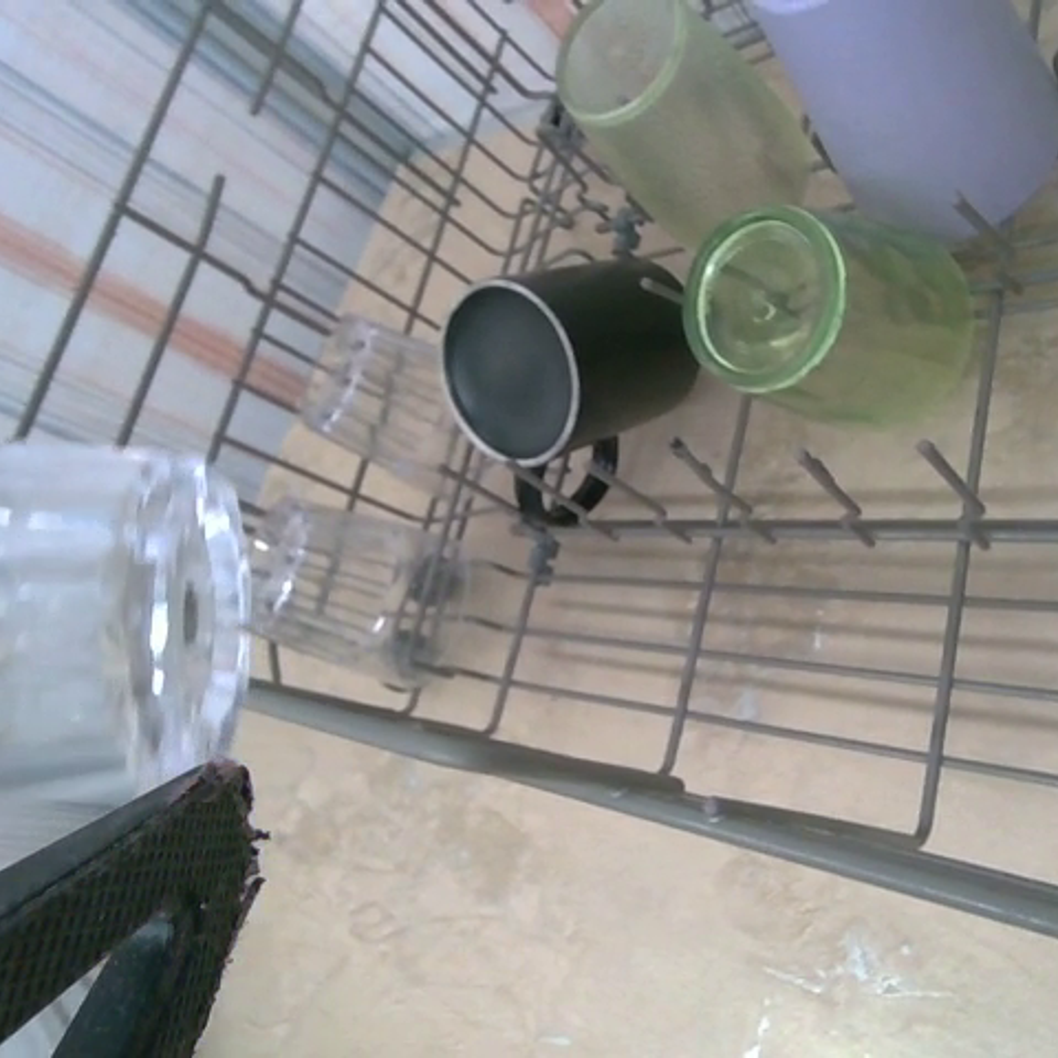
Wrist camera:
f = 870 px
**How wide do my fingers need to spread to hold the green cup at pixel 825,314?
[A] 6 in
[B] 1 in
[C] 3 in**
C

**Which of the black mug and the green cup at pixel 825,314 is at the greater distance from the camera?
[A] the black mug
[B] the green cup**
A

**What depth does the camera see the dish rack at?
[A] 15 in
[B] 22 in**
A

**Estimate the actual length of the green cup at pixel 825,314.
[A] 1 in
[B] 3 in
[C] 4 in**
C

